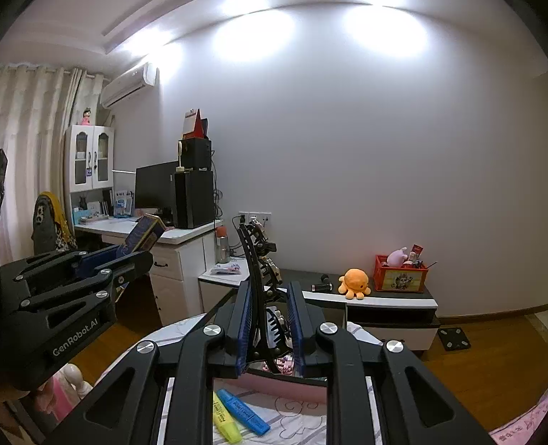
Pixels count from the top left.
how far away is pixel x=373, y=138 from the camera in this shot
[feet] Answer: 4 ft
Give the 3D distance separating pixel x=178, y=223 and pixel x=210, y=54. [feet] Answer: 5 ft
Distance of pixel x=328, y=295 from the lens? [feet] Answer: 4 ft
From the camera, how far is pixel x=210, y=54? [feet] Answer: 5 ft
